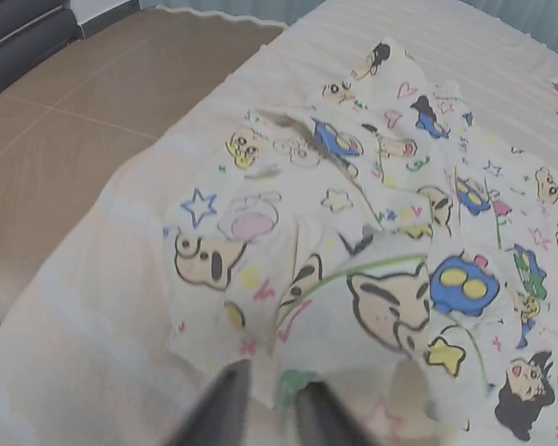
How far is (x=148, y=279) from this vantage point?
0.167m

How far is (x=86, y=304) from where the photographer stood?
155 millimetres

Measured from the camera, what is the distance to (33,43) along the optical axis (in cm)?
95.8

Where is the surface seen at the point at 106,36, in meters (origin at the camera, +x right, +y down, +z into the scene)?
(-0.944, -1.024, 1.280)

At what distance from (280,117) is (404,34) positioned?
42.2 centimetres

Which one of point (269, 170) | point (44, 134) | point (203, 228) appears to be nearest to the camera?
point (203, 228)

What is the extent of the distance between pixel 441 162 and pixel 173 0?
6.416 feet

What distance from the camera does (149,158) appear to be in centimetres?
23.6

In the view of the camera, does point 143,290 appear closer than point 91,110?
Yes

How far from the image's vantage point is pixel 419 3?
65.5cm

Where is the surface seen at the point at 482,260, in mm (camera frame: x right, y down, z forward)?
(157, 30, 200)

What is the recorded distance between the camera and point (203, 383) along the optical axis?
137 mm

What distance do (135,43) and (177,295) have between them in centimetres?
159.3

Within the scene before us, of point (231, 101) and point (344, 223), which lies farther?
point (231, 101)

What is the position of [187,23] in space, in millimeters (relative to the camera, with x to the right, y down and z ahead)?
(-513, -1133, 1412)

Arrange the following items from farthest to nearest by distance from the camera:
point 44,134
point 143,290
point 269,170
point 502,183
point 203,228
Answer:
point 44,134 → point 502,183 → point 269,170 → point 203,228 → point 143,290

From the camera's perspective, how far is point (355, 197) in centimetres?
22.0

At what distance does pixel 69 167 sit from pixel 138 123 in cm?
26.8

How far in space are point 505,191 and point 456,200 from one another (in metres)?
0.085

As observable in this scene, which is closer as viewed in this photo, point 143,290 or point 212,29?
point 143,290

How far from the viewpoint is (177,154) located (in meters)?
0.237

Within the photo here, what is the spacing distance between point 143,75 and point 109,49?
398 mm

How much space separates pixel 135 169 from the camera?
0.230 metres
